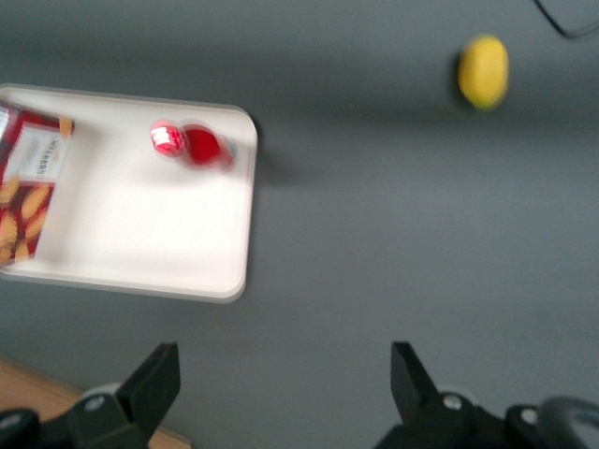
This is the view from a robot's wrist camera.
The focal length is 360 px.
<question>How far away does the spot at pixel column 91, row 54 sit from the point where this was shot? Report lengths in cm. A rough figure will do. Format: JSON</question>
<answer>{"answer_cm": 50}</answer>
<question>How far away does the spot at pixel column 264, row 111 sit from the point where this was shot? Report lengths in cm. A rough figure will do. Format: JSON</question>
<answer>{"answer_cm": 50}</answer>
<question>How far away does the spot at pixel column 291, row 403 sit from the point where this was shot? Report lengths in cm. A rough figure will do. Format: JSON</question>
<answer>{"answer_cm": 55}</answer>
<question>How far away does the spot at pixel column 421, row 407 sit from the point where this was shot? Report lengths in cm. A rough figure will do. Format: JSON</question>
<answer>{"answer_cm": 10}</answer>
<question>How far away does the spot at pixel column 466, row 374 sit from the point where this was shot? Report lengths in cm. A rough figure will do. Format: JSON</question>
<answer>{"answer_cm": 54}</answer>
